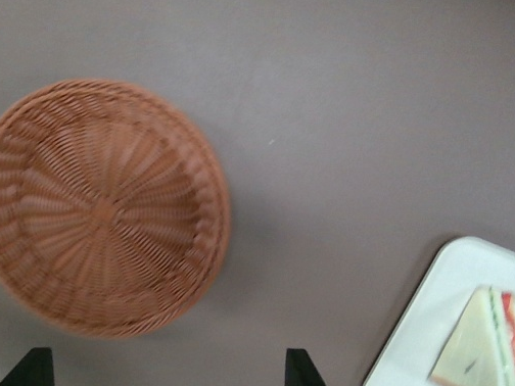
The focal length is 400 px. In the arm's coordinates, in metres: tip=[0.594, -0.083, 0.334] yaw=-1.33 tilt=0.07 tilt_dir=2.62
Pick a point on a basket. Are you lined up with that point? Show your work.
Basket: at (100, 194)
Where the gripper would land: (203, 216)
Gap right in the image ≈ -0.123 m
Gap up in the image ≈ 0.024 m
Image right, in the arm's axes = (cos(yaw), sin(yaw)) = (cos(-1.33), sin(-1.33)) = (0.238, -0.971)
Image up, in the arm's axes = (-sin(yaw), cos(yaw)) = (0.971, 0.238)
Move = gap right × image right + gap up × image up = -0.123 × (0.238, -0.971) + 0.024 × (0.971, 0.238) = (-0.006, 0.125) m
New position = tip + move = (0.594, -0.083) + (-0.006, 0.125) = (0.588, 0.042) m
Length of the move = √((-0.006)² + 0.125²) = 0.125 m
Lined up (within 0.02 m)? 0.125 ≥ 0.02, so no
